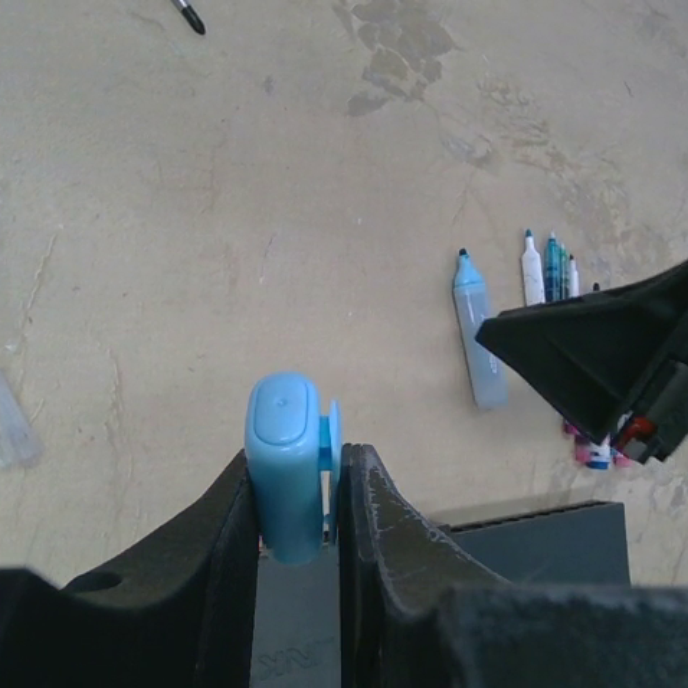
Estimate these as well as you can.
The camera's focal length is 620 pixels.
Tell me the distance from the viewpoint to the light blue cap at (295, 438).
11.4 cm from the camera.
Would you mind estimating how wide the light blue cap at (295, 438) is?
Around 1.8 cm across.
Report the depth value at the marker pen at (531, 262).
It's 43.2 cm away.
